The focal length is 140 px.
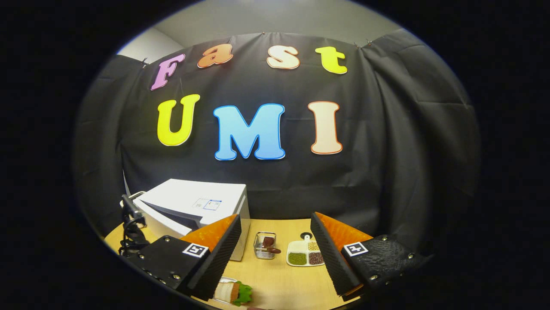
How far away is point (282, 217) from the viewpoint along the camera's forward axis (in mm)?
642

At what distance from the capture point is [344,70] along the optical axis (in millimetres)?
585

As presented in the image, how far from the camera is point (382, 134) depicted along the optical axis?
56.8 centimetres

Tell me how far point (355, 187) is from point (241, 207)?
22.76 inches

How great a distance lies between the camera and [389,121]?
517mm

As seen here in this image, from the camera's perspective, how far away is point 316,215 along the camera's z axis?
0.134 meters

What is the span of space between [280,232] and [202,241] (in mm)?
550

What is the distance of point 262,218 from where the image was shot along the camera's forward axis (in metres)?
0.642

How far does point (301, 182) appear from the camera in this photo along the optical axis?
0.640 metres

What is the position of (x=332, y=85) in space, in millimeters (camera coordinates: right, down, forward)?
(312, -451, 603)

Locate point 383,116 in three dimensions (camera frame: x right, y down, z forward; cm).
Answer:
(60.1, -26.3, 54.9)

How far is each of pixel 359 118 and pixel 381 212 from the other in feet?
2.017

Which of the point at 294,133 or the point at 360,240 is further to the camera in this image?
the point at 294,133

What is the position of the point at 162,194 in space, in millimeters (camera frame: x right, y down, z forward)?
(-441, 162, 375)

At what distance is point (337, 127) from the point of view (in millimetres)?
628

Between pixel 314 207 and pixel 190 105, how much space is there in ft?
2.882

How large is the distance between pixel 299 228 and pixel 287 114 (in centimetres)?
60.5

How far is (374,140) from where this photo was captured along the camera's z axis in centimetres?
59.5

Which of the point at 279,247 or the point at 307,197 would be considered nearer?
the point at 279,247

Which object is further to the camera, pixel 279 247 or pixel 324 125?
pixel 324 125

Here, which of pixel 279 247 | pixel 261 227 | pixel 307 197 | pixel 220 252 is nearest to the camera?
pixel 220 252

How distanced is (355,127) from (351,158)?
0.192m

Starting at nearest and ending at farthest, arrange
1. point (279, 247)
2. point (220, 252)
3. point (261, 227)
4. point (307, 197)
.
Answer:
point (220, 252) < point (279, 247) < point (261, 227) < point (307, 197)
